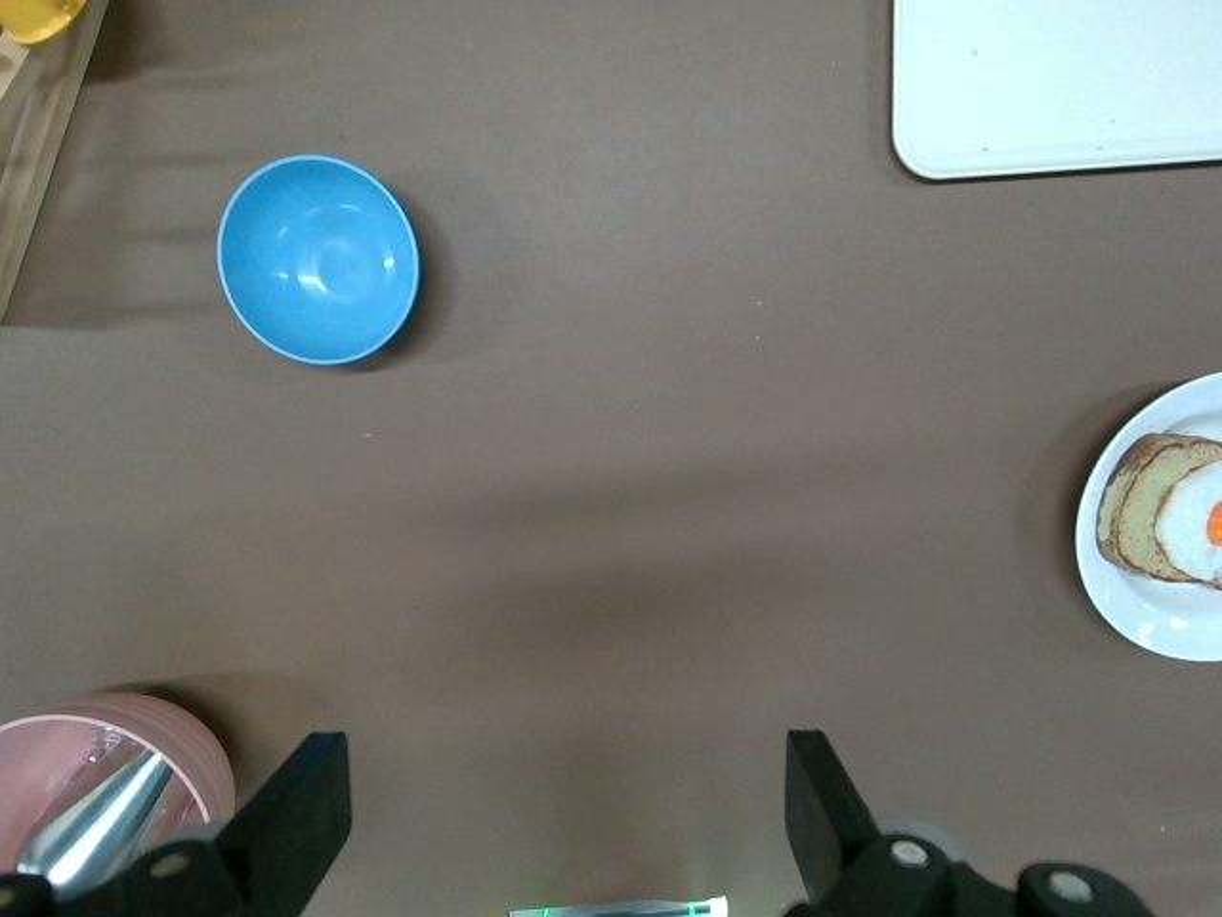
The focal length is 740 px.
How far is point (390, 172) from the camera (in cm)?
52.6
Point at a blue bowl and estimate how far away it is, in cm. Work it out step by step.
Position in the image: (316, 243)
Opposite edges: (318, 155), (318, 363)
Size in pixels = 363 - 155 = 208 px
Real size ≈ 13.7 cm
Depth = focal length × real size / size in pixels = 740 × 13.7 / 208 = 48.7 cm
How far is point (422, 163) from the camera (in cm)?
52.5
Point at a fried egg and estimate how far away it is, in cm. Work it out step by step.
Position in the image: (1190, 516)
Opposite edges: (1188, 474), (1188, 574)
Size in pixels = 574 - 474 = 100 px
Real size ≈ 7.5 cm
Depth = focal length × real size / size in pixels = 740 × 7.5 / 100 = 55.5 cm
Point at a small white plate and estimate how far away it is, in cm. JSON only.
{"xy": [1173, 619], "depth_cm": 56.3}
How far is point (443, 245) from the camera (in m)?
0.54
